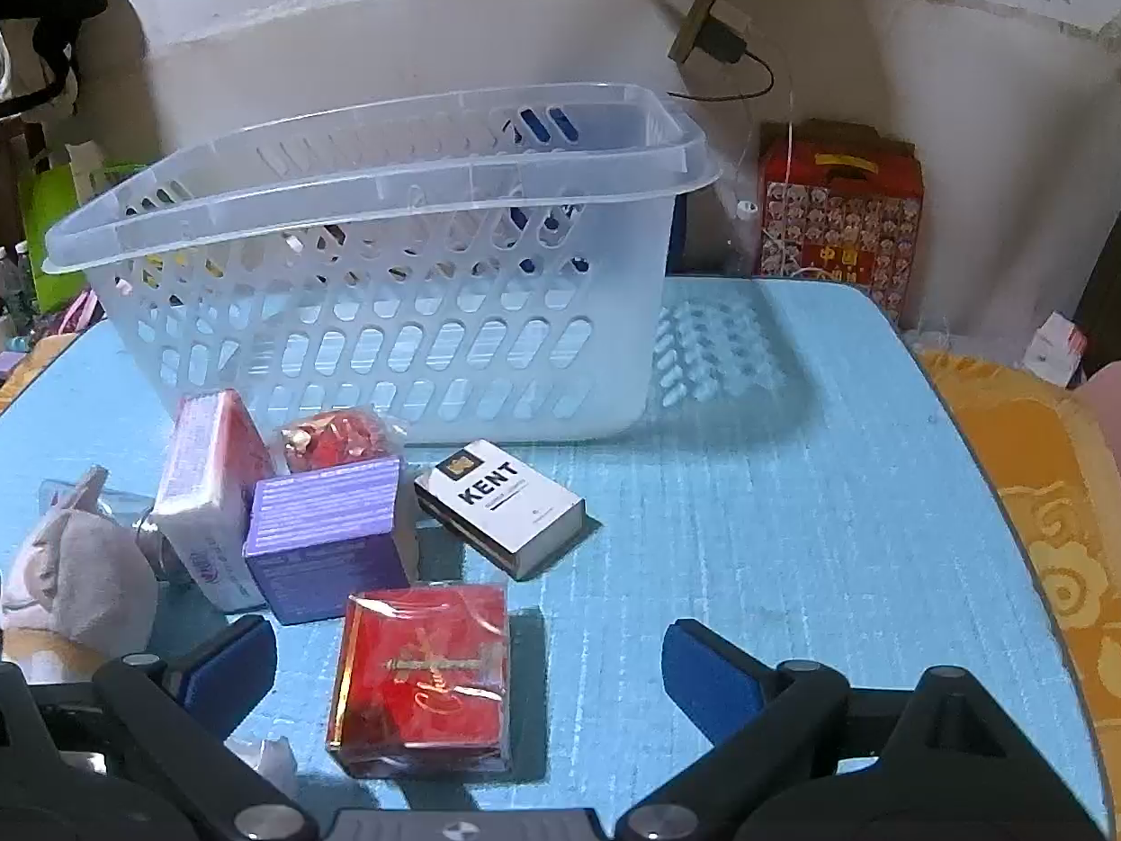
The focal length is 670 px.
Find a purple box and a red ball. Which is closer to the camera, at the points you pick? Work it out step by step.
Purple box: at (331, 541), depth ≈ 20.6 cm
Red ball: at (336, 437), depth ≈ 24.0 cm
Comparison: 20.6 < 24.0
Closer: purple box
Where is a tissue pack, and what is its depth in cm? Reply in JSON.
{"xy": [210, 487], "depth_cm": 20.9}
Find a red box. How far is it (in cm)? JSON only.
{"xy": [425, 680], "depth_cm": 18.1}
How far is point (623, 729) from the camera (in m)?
0.184
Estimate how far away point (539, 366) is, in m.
0.261
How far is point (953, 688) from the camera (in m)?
0.071
